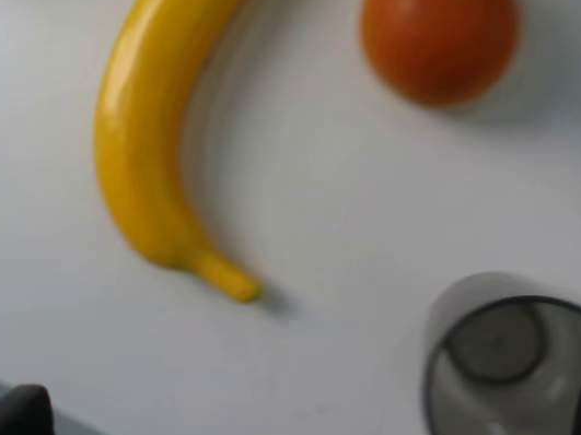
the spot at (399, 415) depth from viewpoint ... 311 millimetres
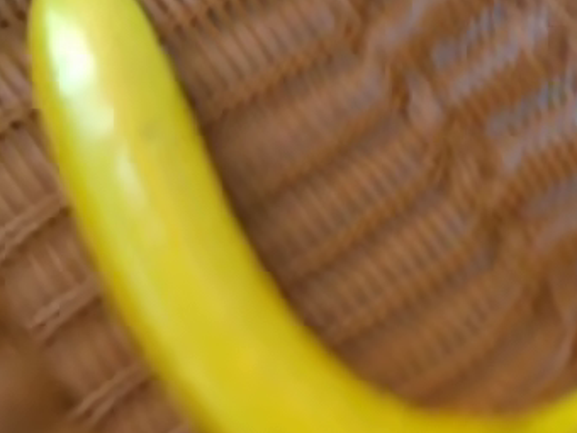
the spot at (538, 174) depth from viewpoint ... 288 millimetres
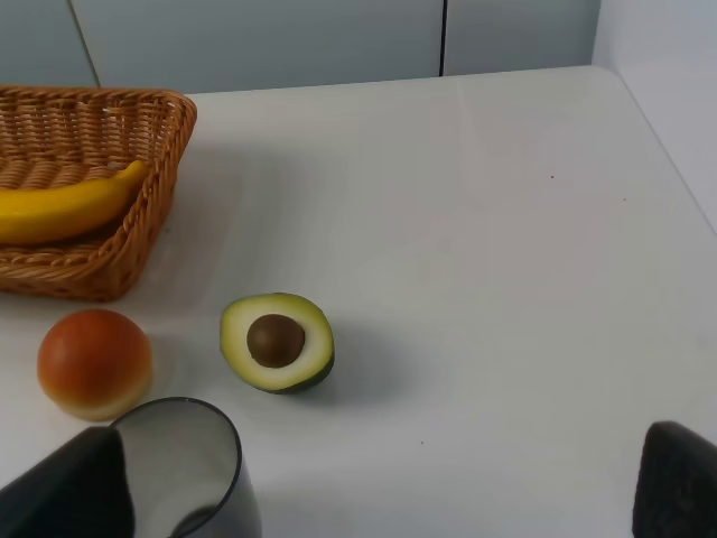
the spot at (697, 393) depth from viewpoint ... 422 millimetres
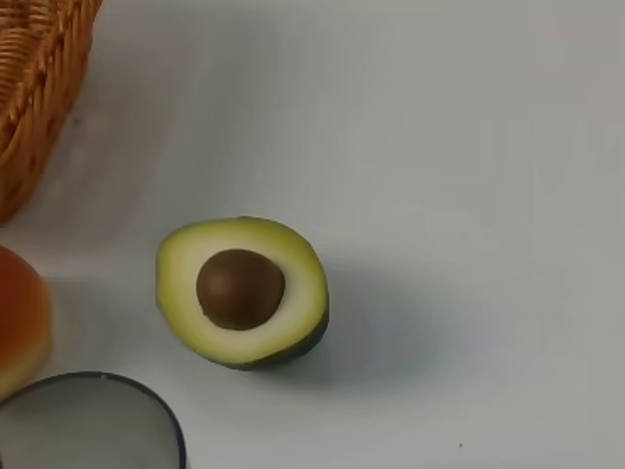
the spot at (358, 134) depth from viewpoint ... 519 millimetres
